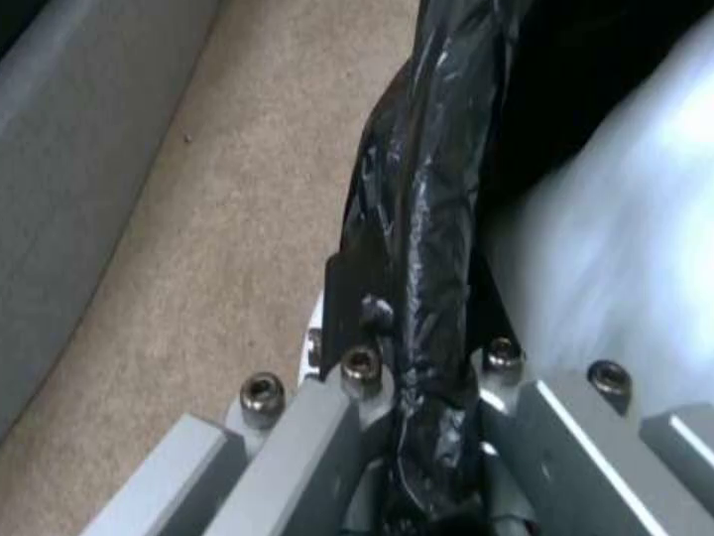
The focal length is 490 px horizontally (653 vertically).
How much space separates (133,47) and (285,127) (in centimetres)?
18.5

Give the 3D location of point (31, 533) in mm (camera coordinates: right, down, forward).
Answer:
(-290, 177, 411)

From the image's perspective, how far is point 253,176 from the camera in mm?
562

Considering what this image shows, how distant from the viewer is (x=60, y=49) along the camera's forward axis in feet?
1.39

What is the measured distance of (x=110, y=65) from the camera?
487 millimetres

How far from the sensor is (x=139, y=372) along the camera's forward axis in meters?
0.47

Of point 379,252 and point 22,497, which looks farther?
point 22,497

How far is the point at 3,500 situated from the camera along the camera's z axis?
42.7 centimetres

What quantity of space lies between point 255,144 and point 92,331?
0.24m

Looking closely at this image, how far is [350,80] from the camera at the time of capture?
606 millimetres

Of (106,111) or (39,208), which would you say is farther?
(106,111)

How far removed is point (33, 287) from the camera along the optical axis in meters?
0.44

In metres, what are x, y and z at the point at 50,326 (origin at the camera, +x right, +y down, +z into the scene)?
(-0.311, 0.044, 0.467)

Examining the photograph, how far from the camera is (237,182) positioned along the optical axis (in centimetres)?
56.1

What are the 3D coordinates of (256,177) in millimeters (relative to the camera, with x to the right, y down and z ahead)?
(-120, -81, 560)

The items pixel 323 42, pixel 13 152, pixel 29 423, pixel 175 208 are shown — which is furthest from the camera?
pixel 323 42

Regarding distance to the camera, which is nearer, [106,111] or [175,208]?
[106,111]

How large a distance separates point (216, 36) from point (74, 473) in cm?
48.2

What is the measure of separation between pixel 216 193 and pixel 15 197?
0.679 feet

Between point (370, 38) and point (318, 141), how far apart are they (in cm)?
14.8

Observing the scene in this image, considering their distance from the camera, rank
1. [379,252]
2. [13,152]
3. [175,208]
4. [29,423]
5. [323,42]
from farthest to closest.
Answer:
[323,42] → [175,208] → [29,423] → [13,152] → [379,252]

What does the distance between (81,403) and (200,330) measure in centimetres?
12.9

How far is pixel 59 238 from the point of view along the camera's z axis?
1.506 feet
